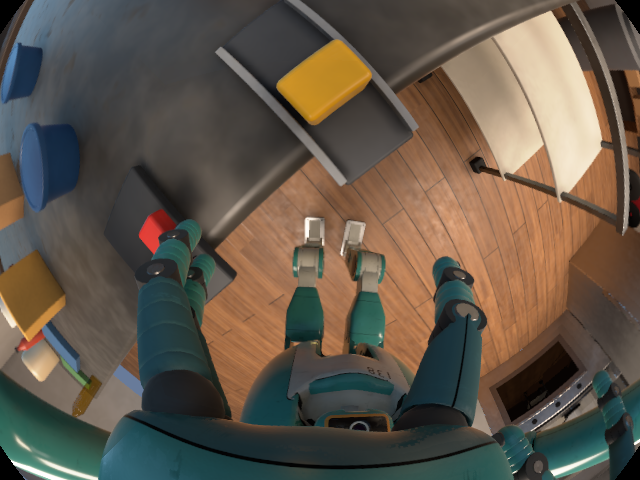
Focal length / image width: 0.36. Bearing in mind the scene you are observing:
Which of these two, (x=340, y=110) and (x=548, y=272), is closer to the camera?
(x=340, y=110)

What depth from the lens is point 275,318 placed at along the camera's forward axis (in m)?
1.43

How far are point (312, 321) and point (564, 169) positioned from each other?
95.2 centimetres

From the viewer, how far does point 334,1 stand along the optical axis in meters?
0.10

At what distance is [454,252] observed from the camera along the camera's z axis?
3.910 feet

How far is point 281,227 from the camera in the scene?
45.94 inches

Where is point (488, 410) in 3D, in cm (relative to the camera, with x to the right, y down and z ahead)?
(175.1, 177.2, 144.2)

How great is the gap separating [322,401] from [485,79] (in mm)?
1150

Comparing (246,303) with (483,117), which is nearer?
(483,117)

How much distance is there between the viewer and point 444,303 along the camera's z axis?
0.283 ft

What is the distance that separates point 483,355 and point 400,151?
2062 millimetres

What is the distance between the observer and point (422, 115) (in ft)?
2.97

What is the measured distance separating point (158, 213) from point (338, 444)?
17.1 cm

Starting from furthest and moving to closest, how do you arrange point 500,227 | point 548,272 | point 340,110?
point 548,272
point 500,227
point 340,110

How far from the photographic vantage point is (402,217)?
112.1cm

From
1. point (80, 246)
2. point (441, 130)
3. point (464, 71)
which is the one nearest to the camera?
point (80, 246)

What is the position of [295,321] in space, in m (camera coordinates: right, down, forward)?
(-0.069, 0.231, 0.618)

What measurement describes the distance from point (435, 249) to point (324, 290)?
27.04 inches

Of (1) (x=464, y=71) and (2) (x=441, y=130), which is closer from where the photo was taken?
(1) (x=464, y=71)

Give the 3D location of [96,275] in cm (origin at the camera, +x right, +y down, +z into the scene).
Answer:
(-32.2, 5.1, 21.5)

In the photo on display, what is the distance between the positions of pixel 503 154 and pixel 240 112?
41.21 inches

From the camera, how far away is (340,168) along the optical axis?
0.478 ft

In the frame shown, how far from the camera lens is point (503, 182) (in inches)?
39.39
